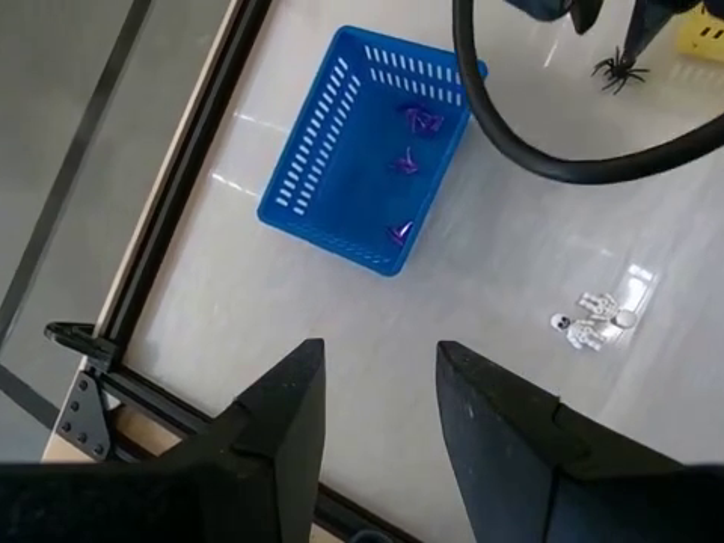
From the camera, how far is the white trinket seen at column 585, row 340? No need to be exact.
33 centimetres

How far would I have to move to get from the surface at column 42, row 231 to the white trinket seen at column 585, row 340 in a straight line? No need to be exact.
174 centimetres

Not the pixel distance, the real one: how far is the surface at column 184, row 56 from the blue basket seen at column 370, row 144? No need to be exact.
135 centimetres

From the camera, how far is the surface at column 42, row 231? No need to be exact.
157 centimetres

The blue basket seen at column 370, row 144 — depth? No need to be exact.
39 centimetres

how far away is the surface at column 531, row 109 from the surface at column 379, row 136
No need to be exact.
11 centimetres

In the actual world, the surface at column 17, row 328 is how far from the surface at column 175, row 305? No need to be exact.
150 centimetres

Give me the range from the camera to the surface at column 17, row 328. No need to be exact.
155 centimetres

